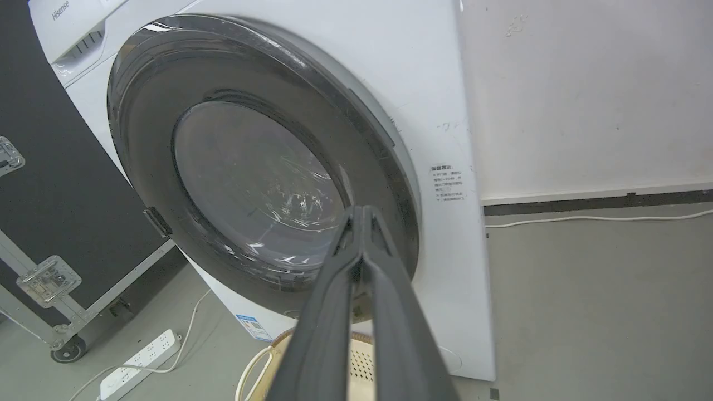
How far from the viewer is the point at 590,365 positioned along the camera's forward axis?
49.5 centimetres

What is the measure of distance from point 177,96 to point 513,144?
798 mm

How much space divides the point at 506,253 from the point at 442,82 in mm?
692

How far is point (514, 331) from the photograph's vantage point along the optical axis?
1.952ft

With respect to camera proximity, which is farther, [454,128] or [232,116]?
[232,116]

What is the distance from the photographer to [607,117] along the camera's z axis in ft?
2.17

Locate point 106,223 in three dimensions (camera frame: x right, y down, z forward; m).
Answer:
(-0.915, 0.099, 0.979)

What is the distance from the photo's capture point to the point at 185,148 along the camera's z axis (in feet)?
1.35

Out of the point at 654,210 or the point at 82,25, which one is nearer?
the point at 82,25

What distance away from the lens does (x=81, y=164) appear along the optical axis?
0.92 metres

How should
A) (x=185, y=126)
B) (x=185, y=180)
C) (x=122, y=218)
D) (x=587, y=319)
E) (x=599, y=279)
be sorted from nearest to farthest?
(x=185, y=126) < (x=185, y=180) < (x=587, y=319) < (x=599, y=279) < (x=122, y=218)

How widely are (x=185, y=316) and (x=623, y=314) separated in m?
1.28

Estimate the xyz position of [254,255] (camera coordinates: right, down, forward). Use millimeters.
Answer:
(-186, 110, 508)

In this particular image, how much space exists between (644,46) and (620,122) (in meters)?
0.17

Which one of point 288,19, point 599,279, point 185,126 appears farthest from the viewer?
point 599,279

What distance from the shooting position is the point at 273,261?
1.638ft

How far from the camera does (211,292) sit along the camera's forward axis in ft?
3.50

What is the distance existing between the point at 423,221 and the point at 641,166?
2.528 feet

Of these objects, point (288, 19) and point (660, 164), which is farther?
point (660, 164)

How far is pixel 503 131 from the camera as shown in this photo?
0.76 metres

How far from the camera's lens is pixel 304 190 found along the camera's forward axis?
0.42 meters

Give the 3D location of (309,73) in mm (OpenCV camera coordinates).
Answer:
(-39, -106, 235)

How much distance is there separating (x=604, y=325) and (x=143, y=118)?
0.90m
